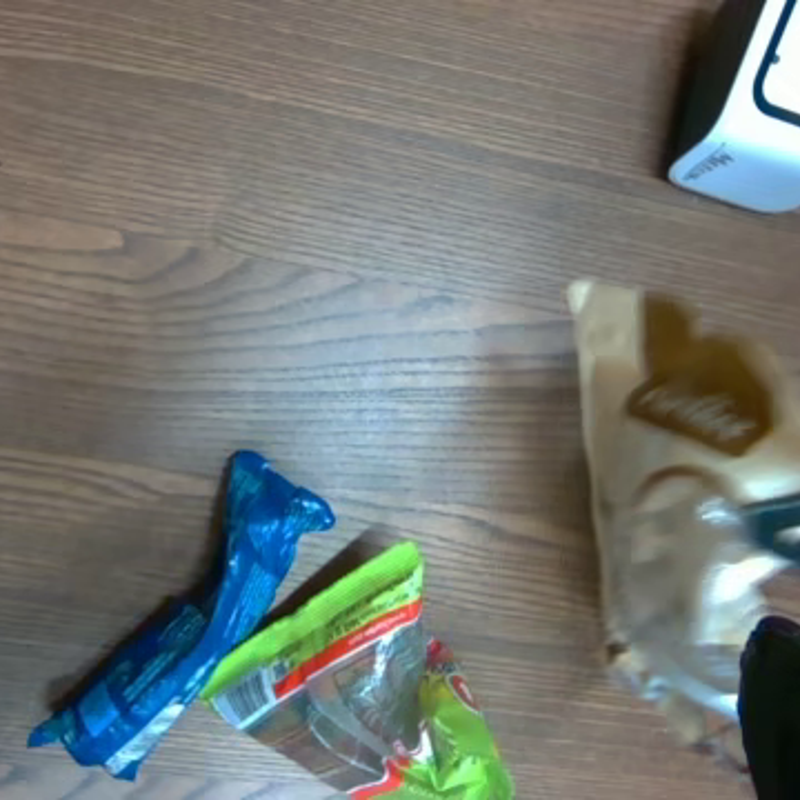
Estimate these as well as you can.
Operator: How far laterally do the gripper fingers have to travel to be aligned with the green packet located at (338, 687)? Measure in millimeters.
Robot: left by 5
Operator: How far should you strafe to line up with the blue packet located at (112, 723)? Measure in millimeters.
Robot: left by 114
Operator: How much reach is still needed along the approach axis to get level with the green packet located at (338, 687)? Measure in millimeters. Leave out the unit.
Robot: 180
Operator: If we only count the gripper's forward direction, how far is the blue packet located at (112, 723) from the fingertips? Measure in millimeters. Leave out the unit.
Robot: 170
Operator: The green packet located at (338, 687): how far above or below the gripper axis, as the wrist camera sees it? Measure in millimeters.
Robot: down by 203
